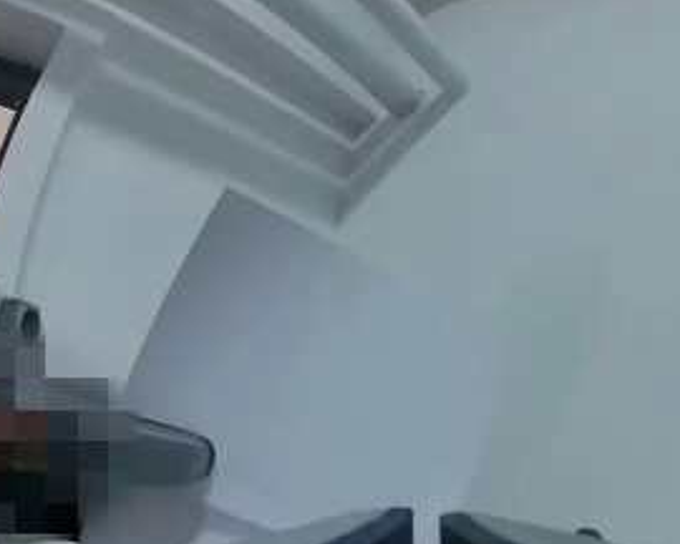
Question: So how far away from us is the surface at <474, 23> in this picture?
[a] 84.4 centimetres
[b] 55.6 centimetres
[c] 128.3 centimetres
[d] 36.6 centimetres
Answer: c

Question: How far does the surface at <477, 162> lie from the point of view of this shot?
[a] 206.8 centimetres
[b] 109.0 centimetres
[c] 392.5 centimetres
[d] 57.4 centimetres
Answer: b

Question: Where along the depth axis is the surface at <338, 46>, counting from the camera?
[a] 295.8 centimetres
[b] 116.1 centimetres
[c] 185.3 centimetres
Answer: b

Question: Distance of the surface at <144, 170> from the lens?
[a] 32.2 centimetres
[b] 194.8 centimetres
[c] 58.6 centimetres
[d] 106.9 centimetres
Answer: d

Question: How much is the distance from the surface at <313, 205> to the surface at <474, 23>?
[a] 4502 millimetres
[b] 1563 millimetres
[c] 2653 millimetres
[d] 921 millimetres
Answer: d

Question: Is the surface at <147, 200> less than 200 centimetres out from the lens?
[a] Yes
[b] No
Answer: a

